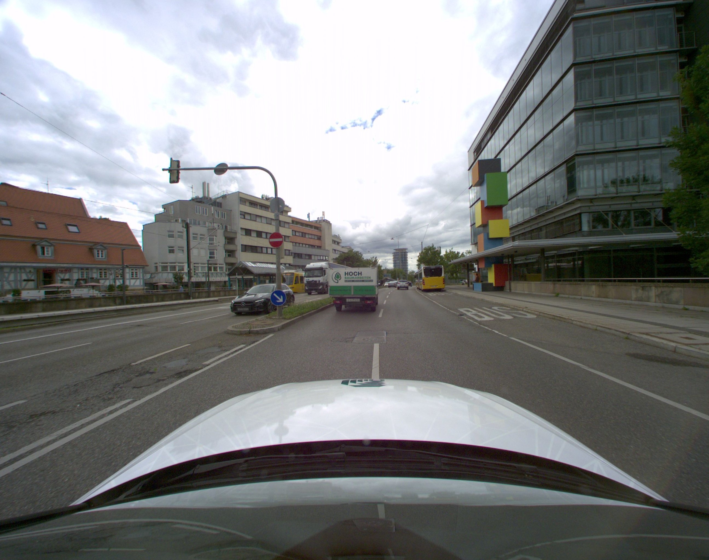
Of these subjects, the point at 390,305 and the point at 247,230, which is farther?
the point at 247,230

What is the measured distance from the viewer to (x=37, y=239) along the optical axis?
30538 mm

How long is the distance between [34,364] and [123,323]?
6366 millimetres

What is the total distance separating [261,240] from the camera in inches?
2586

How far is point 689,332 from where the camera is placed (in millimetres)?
5854

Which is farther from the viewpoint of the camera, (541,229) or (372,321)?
(541,229)

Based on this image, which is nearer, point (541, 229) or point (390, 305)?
point (390, 305)

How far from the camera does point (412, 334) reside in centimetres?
749

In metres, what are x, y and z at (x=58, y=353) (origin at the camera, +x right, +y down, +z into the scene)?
(-7.00, 1.72, 6.17)

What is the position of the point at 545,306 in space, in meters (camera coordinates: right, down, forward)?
(7.82, 1.18, 11.17)

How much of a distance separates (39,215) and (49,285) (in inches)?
535

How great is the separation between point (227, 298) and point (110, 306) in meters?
10.3

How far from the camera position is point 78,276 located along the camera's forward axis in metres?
32.3

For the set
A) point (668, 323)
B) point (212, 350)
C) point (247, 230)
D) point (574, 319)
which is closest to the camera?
point (212, 350)

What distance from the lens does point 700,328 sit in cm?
621

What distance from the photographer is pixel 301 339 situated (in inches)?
274

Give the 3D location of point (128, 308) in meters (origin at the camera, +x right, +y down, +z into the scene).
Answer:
(-15.54, 1.95, 17.83)

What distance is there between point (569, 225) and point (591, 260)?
21.9 feet

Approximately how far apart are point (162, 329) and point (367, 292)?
7.47 metres

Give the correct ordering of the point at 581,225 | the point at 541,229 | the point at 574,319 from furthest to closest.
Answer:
1. the point at 541,229
2. the point at 581,225
3. the point at 574,319

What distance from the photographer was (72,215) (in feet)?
144

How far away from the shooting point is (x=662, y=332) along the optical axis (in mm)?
6045

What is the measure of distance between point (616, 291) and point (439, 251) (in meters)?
37.2
